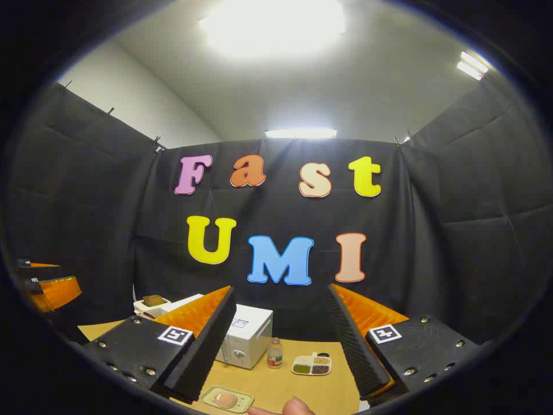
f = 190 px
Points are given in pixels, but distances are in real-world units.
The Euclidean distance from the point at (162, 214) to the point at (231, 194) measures 51.0 centimeters.
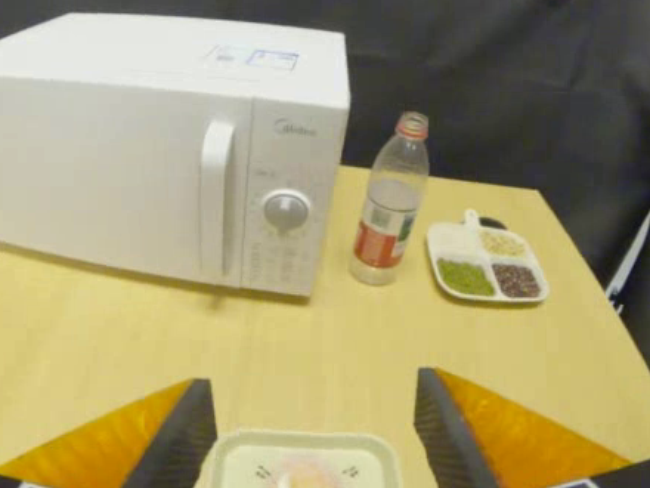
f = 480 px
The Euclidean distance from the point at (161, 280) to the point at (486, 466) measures 50.9 centimeters.
